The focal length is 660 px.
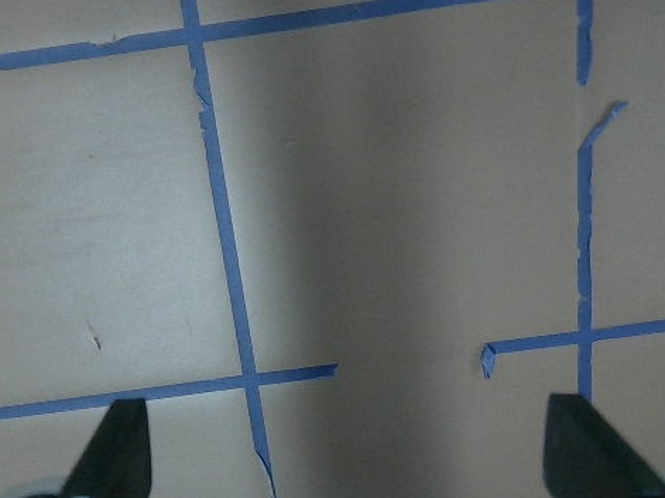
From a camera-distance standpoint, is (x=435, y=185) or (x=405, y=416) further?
(x=405, y=416)

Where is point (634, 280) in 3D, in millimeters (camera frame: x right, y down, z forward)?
(209, 22, 468)

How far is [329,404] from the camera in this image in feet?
1.582

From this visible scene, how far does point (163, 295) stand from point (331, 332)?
119 millimetres

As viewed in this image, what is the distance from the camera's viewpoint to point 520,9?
1.340 ft

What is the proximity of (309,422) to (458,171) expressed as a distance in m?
0.210

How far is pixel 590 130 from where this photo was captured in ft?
1.424

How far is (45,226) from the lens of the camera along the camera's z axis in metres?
0.424

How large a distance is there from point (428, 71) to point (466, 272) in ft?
0.452

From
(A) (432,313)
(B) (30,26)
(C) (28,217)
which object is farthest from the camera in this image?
(A) (432,313)

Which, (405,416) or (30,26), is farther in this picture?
(405,416)

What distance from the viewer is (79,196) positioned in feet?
1.378

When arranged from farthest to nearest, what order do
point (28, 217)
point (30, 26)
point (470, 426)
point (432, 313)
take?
point (470, 426) → point (432, 313) → point (28, 217) → point (30, 26)

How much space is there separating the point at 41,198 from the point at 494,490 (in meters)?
0.393

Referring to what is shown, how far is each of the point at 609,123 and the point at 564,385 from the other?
0.621 ft

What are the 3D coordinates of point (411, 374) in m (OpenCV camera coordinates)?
(0.057, 0.091, 0.479)

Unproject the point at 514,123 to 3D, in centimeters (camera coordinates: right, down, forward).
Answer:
(11.6, -8.0, 42.9)

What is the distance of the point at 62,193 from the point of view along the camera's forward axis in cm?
41.9

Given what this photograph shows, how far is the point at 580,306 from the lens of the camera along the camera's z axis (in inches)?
18.57

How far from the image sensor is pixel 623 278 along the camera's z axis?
0.467 m

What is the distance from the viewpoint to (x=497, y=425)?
0.497 meters

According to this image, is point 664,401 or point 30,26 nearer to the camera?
point 30,26

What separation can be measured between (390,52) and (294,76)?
61mm
